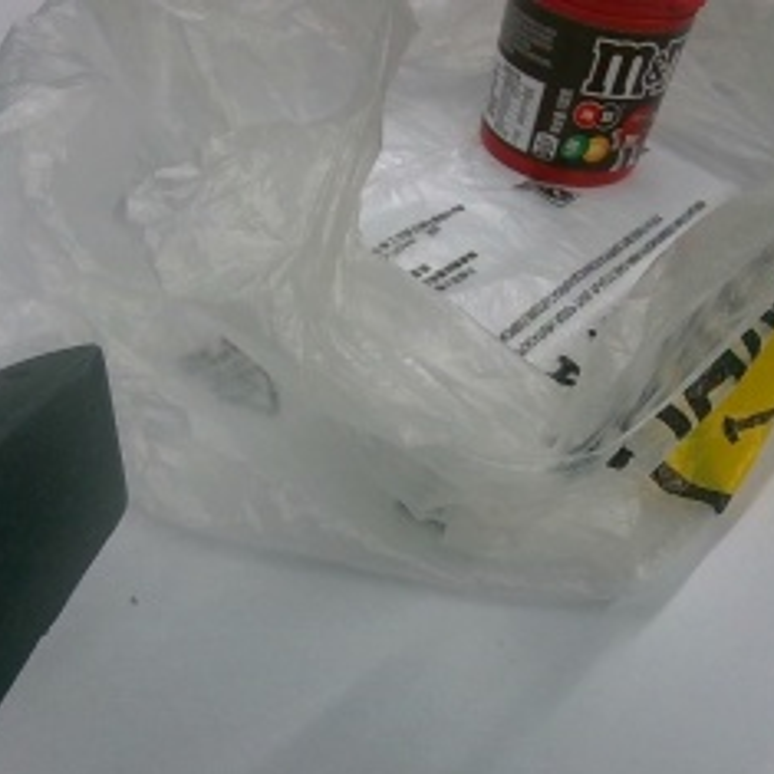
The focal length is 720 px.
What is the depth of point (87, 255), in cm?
17.4
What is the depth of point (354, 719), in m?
0.134
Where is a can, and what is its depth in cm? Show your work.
Location: (587, 80)
Edges: (489, 93), (663, 93)
Apparent size = 663 - 489 = 174 px
Actual size ≈ 6.2 cm
Depth = focal length × actual size / apparent size = 720 × 6.2 / 174 = 25.7 cm
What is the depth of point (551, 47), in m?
0.236
